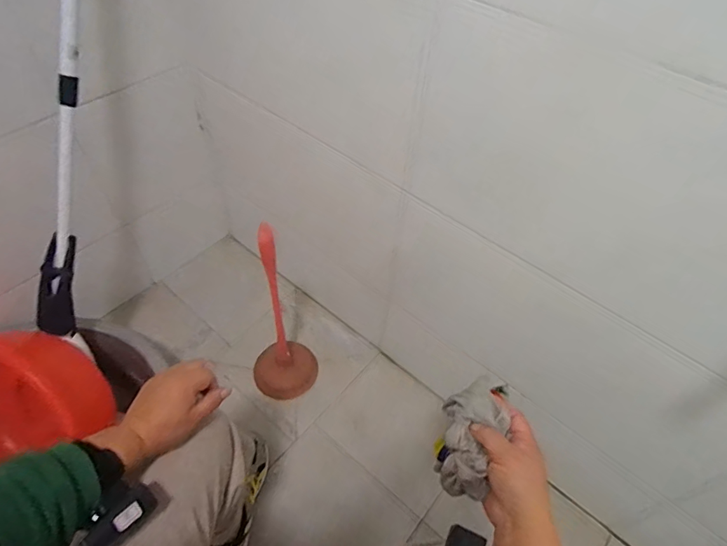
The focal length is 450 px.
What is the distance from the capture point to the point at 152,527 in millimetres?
480

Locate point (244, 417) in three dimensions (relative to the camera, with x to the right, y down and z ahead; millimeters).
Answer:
(-264, 319, 1007)

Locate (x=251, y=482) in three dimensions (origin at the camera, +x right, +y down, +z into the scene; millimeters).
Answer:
(-206, 385, 834)

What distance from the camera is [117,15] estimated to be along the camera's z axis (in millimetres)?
766

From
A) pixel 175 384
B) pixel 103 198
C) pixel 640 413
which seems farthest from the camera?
pixel 103 198

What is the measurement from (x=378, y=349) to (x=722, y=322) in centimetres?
69.8

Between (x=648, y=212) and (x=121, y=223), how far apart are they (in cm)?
102.5

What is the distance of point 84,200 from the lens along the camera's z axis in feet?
3.103

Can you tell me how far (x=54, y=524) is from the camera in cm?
36.2

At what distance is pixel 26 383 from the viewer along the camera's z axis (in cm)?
83.4

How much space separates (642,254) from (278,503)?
2.564 ft

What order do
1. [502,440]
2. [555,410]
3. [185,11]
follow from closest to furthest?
[502,440], [555,410], [185,11]

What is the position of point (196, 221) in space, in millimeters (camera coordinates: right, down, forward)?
(-436, -134, 1186)

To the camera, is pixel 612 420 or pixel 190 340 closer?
pixel 612 420

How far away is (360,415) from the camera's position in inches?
39.47

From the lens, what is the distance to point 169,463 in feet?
1.652

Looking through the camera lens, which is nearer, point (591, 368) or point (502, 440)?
point (502, 440)

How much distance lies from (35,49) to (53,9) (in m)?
0.084

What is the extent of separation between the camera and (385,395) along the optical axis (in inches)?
40.04

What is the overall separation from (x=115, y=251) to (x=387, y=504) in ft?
2.694

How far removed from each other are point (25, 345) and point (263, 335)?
45.6 centimetres

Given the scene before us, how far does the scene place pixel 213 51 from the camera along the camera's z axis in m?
0.962

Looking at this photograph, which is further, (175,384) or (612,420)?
(612,420)
